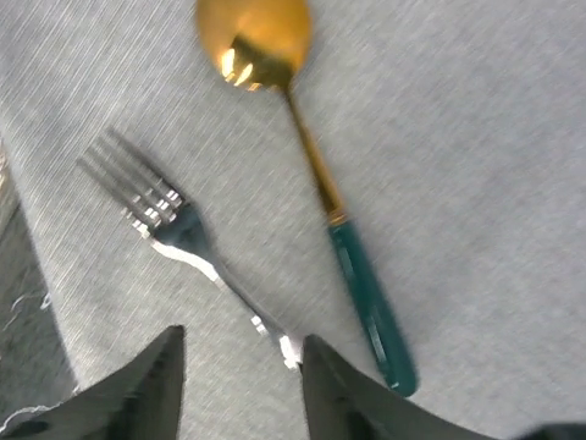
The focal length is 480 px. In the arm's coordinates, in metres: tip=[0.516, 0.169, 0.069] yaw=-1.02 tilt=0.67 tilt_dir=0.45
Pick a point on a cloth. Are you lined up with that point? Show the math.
Cloth: at (465, 103)
Spot straight below the gripper: (229, 301)
Gap right in the image ≈ 0.094 m
Gap up in the image ≈ 0.078 m
Image right, in the arm's axes = (cos(yaw), sin(yaw)) = (cos(-1.02), sin(-1.02)) = (0.523, -0.852)
Image up, in the arm's axes = (-sin(yaw), cos(yaw)) = (0.852, 0.523)
Move = gap right × image right + gap up × image up = 0.094 × (0.523, -0.852) + 0.078 × (0.852, 0.523) = (0.116, -0.039) m
Target = tip + move = (0.516, 0.169) + (0.116, -0.039) = (0.632, 0.130) m
Length of the move = √(0.116² + (-0.039)²) = 0.122 m
Lined up (within 0.02 m)? 0.122 ≥ 0.02, so no
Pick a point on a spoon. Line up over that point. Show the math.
Spoon: at (254, 23)
Spot straight below the gripper: (229, 301)
Gap right in the image ≈ 0.009 m
Gap up in the image ≈ 0.103 m
Image right, in the arm's axes = (cos(yaw), sin(yaw)) = (cos(-1.02), sin(-1.02)) = (0.523, -0.852)
Image up, in the arm's axes = (-sin(yaw), cos(yaw)) = (0.852, 0.523)
Move = gap right × image right + gap up × image up = 0.009 × (0.523, -0.852) + 0.103 × (0.852, 0.523) = (0.092, 0.046) m
Target = tip + move = (0.516, 0.169) + (0.092, 0.046) = (0.608, 0.215) m
Length of the move = √(0.092² + 0.046²) = 0.103 m
Already lined up (within 0.02 m)? 0.103 ≥ 0.02, so no
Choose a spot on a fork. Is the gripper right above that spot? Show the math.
Fork: at (156, 207)
Spot straight below the gripper: (229, 301)
Gap right in the image ≈ -0.028 m
Gap up in the image ≈ 0.039 m
Image right, in the arm's axes = (cos(yaw), sin(yaw)) = (cos(-1.02), sin(-1.02)) = (0.523, -0.852)
Image up, in the arm's axes = (-sin(yaw), cos(yaw)) = (0.852, 0.523)
Move = gap right × image right + gap up × image up = -0.028 × (0.523, -0.852) + 0.039 × (0.852, 0.523) = (0.019, 0.044) m
Target = tip + move = (0.516, 0.169) + (0.019, 0.044) = (0.535, 0.213) m
Length of the move = √(0.019² + 0.044²) = 0.048 m
Lined up (within 0.02 m)? 0.048 ≥ 0.02, so no
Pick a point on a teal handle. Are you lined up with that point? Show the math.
Teal handle: at (374, 309)
Spot straight below the gripper: (229, 301)
Gap right in the image ≈ 0.060 m
Gap up in the image ≈ -0.004 m
Image right, in the arm's axes = (cos(yaw), sin(yaw)) = (cos(-1.02), sin(-1.02)) = (0.523, -0.852)
Image up, in the arm's axes = (-sin(yaw), cos(yaw)) = (0.852, 0.523)
Move = gap right × image right + gap up × image up = 0.060 × (0.523, -0.852) + (-0.004) × (0.852, 0.523) = (0.028, -0.053) m
Target = tip + move = (0.516, 0.169) + (0.028, -0.053) = (0.544, 0.116) m
Length of the move = √(0.028² + (-0.053)²) = 0.060 m
Lined up (within 0.02 m)? 0.060 ≥ 0.02, so no
